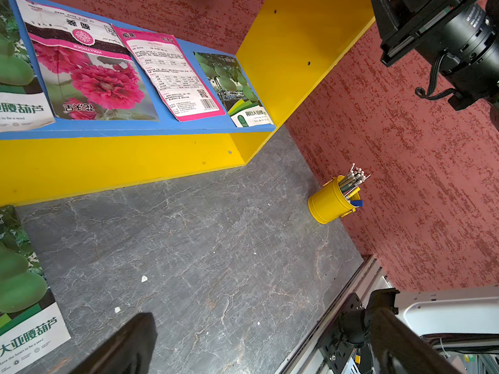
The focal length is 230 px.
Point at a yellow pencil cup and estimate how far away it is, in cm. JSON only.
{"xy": [328, 204], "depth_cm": 63.3}
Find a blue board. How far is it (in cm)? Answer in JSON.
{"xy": [66, 128], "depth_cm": 23.8}
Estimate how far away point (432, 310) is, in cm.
36.0
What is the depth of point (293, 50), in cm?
43.9
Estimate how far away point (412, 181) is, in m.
0.657
